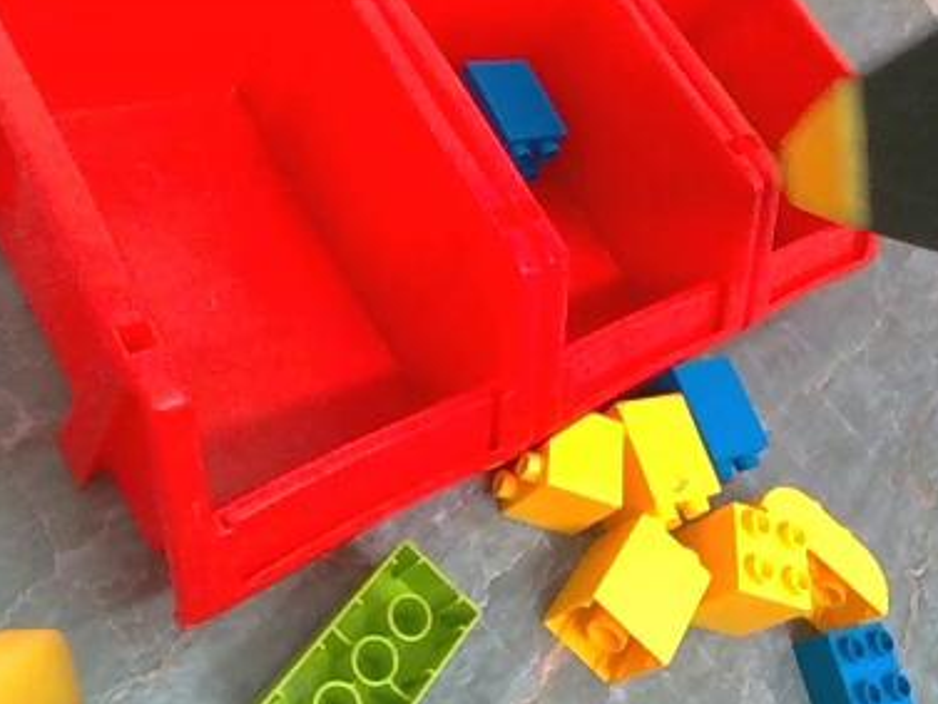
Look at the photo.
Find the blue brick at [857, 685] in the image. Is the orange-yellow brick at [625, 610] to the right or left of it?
left

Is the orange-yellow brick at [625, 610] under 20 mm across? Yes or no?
no

